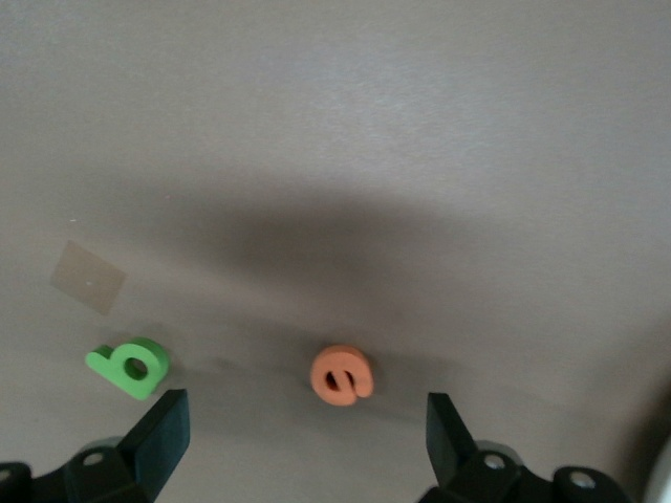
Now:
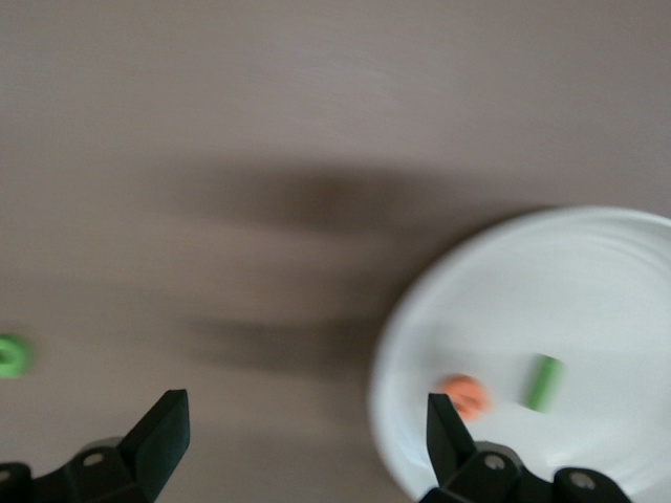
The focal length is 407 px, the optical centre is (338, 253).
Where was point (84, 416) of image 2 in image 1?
[226, 463]
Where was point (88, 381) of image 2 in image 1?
[248, 420]
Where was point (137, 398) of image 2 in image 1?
[307, 452]
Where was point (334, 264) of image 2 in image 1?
[620, 324]
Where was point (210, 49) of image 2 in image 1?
[550, 38]
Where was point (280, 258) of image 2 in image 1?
[554, 306]
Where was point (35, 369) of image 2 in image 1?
hidden
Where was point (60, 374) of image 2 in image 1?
[213, 405]
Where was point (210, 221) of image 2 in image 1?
[480, 246]
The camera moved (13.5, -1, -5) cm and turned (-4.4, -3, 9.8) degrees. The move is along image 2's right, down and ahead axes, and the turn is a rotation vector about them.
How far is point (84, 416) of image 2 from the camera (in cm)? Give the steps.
Same point in image 1: (226, 463)
Lens distortion: small
Corrected for the turn = (226, 463) rotated by (4.4, 3, -9.8) degrees = (285, 436)
Shift in x = 285 - 84 = 201 px
Pixels from centre = 285 - 338 = -53 px
Depth = (focal length * move right - pixels from centre * move ahead) / shift = (407 * 13.5 - (-53) * (-5)) / 201 = (5494.5 - 265) / 201 = 5229.5 / 201 = 26.0 cm
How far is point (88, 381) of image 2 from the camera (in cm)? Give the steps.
Same point in image 1: (248, 420)
Lens distortion: small
Corrected for the turn = (248, 420) rotated by (4.4, 3, -9.8) degrees = (298, 394)
Shift in x = 298 - 88 = 210 px
Pixels from centre = 298 - 338 = -40 px
Depth = (focal length * move right - pixels from centre * move ahead) / shift = (407 * 13.5 - (-40) * (-5)) / 210 = (5494.5 - 200) / 210 = 5294.5 / 210 = 25.2 cm
